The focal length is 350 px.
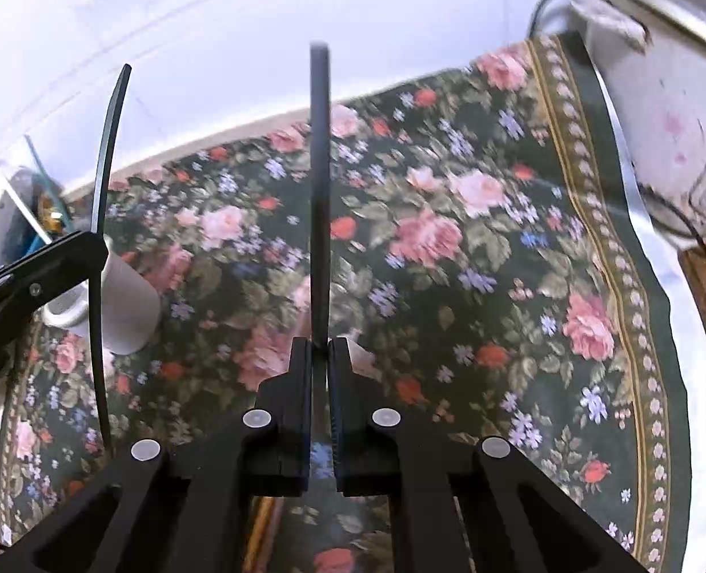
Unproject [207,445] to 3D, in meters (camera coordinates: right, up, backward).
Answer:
(-0.031, -0.036, -0.067)

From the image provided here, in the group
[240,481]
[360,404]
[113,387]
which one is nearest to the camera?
[240,481]

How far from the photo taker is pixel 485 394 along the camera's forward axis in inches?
8.77

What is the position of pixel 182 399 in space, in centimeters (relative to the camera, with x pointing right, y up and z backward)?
(-14.3, -10.0, -26.6)

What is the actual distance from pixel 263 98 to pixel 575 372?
1.351 feet

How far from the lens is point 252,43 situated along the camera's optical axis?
29.2 cm

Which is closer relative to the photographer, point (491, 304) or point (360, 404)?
point (360, 404)

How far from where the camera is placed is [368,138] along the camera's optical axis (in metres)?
0.365

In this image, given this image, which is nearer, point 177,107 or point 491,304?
point 491,304

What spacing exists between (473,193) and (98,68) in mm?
439

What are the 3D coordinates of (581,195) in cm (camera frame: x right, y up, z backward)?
(22.7, 8.3, -28.4)

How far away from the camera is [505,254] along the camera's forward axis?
273 mm

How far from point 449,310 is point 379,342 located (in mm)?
57

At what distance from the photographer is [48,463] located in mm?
245

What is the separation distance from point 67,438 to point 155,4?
1.539 ft

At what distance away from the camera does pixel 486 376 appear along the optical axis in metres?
0.227

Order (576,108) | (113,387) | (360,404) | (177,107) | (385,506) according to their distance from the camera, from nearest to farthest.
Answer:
(360,404), (385,506), (576,108), (113,387), (177,107)

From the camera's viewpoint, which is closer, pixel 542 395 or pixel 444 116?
pixel 542 395

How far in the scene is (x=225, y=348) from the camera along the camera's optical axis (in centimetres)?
28.2

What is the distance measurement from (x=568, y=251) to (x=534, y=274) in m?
0.046

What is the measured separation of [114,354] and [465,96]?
1.447ft

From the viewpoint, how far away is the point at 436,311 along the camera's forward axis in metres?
0.257

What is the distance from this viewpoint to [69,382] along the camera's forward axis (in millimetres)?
291
